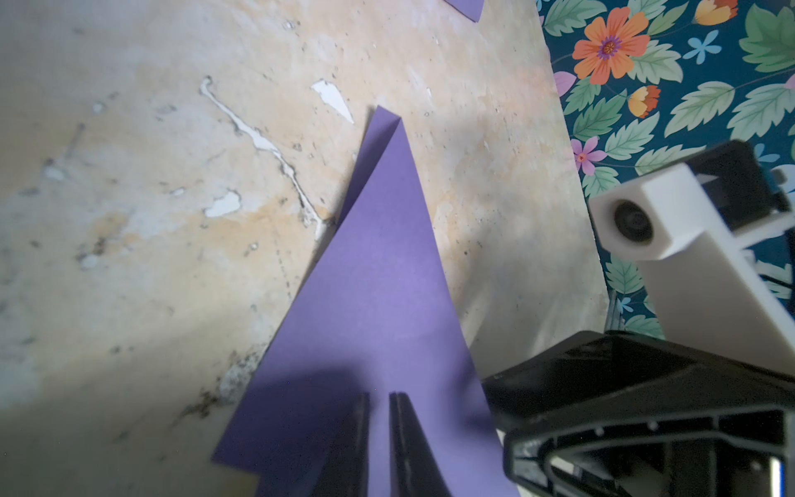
Depth-wise, along the approach, the folded purple paper near (377, 266) lies in front of the fingers by 4 centimetres.
The gripper, to aim squarely at the folded purple paper near (377, 266), must move in the image up.
